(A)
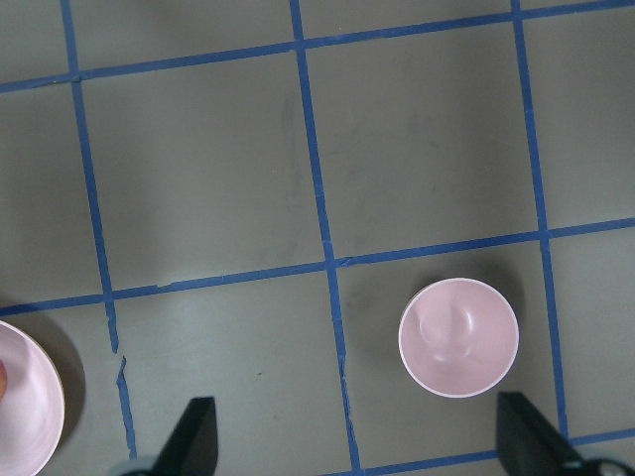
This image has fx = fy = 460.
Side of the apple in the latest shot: left.
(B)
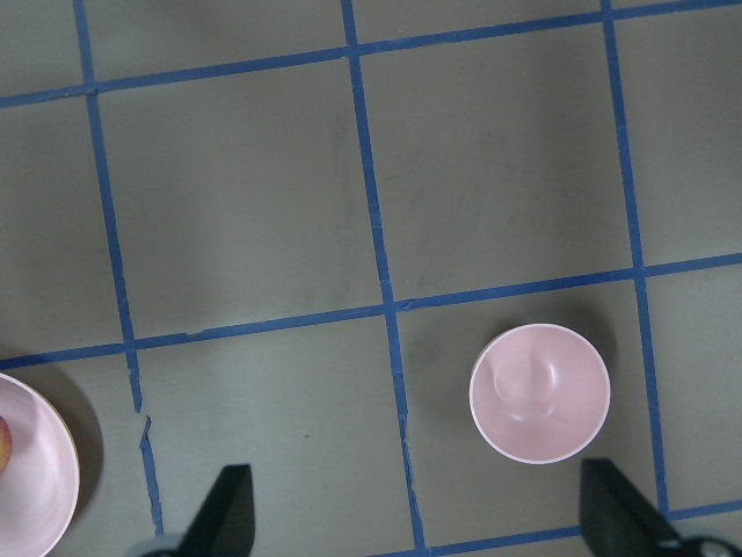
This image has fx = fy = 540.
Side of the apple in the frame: left.
